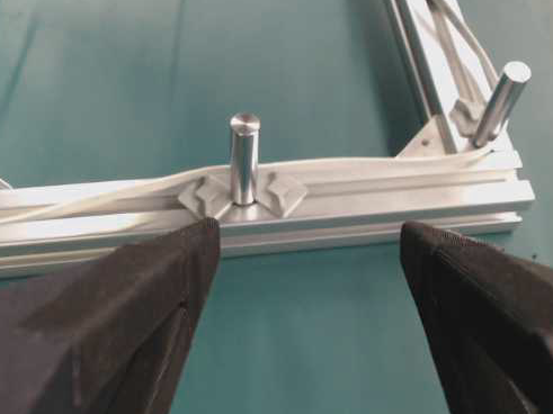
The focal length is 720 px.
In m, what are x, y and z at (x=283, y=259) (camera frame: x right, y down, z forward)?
(0.003, 0.026, 0.351)

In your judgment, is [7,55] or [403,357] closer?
[403,357]

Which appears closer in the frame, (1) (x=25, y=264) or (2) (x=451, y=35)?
(1) (x=25, y=264)

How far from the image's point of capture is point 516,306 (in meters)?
0.105

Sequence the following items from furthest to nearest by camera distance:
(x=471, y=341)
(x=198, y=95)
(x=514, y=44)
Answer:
(x=514, y=44) → (x=198, y=95) → (x=471, y=341)

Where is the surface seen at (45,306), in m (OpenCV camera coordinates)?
(-0.033, 0.014, 0.102)

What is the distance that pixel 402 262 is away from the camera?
0.167 meters

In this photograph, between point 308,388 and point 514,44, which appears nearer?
point 308,388

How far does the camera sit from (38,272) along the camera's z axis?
117 mm

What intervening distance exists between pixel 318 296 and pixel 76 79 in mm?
188

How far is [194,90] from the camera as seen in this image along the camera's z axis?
1.336ft

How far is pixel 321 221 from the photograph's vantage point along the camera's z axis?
33.4cm

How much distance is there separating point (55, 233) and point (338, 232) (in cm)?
13.1

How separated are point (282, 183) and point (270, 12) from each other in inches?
6.22

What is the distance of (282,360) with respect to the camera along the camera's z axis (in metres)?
0.322

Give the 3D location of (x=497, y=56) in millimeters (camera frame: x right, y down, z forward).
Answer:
(136, -92, 438)

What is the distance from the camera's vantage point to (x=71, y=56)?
0.415 m

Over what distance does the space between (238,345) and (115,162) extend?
121mm

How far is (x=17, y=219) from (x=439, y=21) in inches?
9.95

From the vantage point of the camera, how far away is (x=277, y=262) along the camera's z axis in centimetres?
35.0

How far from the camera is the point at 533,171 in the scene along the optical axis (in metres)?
0.390

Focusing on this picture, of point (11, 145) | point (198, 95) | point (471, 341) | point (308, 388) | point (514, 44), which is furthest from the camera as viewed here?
point (514, 44)

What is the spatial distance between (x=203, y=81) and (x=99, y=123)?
0.209 ft
